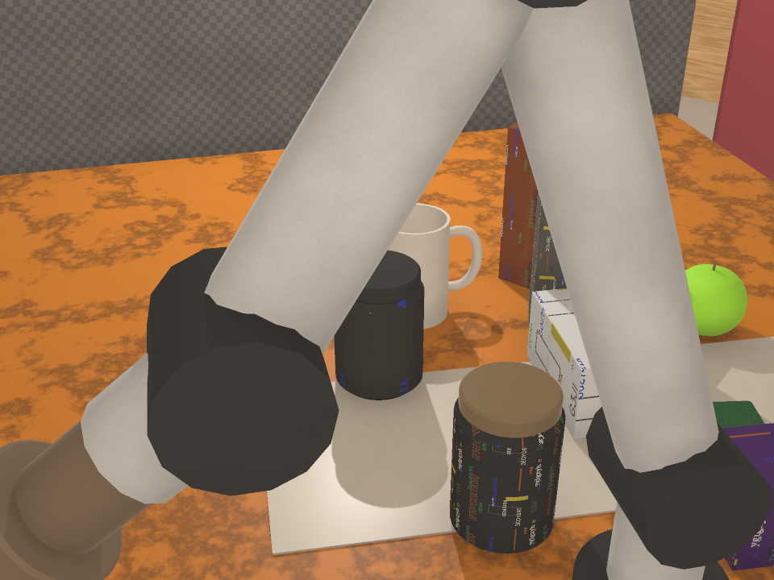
Say how far the jar at [384, 333] is from the point at [174, 59]. Answer: 646 millimeters
depth from camera for the jar at [384, 333] Answer: 800 millimeters
distance from camera to the point at [543, 563]? Answer: 678 millimeters
How far into the scene is the point at [505, 515], counting from the camera? Answer: 658 millimeters
Is the point at [522, 272] set back farther from the camera than the point at [418, 368]? Answer: yes
Between the point at [505, 515] and the point at [428, 159], what's the distance? Answer: 349 millimeters
which one is more distant the point at [174, 59] or the point at [428, 159] Answer: the point at [174, 59]
